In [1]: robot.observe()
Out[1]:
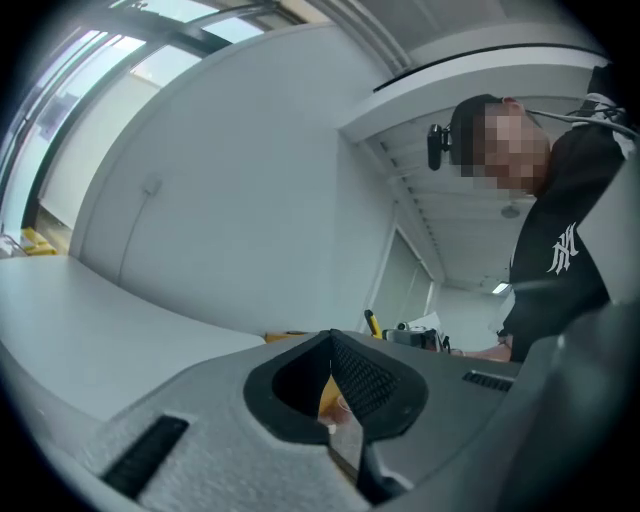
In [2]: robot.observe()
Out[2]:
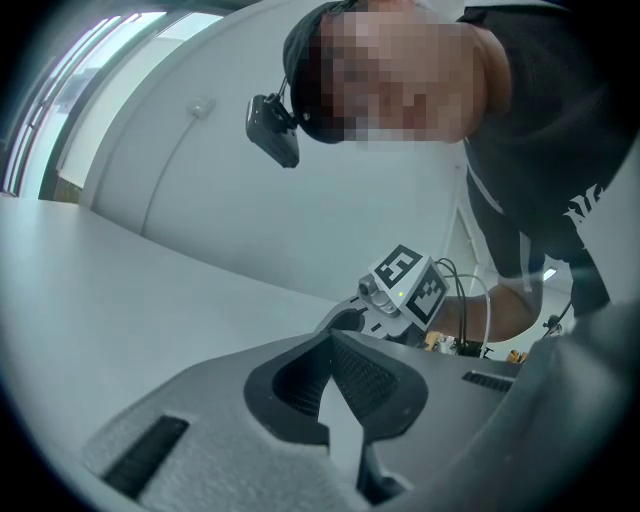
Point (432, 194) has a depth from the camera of 1.08m.
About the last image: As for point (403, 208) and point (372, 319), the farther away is point (403, 208).
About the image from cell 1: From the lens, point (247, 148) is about 0.74m away.
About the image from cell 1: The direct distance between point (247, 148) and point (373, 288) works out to 1.71m.
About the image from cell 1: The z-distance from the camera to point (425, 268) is 3.27m.
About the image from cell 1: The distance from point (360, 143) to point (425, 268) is 3.29m.
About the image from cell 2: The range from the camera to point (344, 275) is 0.77m.
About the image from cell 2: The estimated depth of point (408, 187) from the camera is 0.90m.
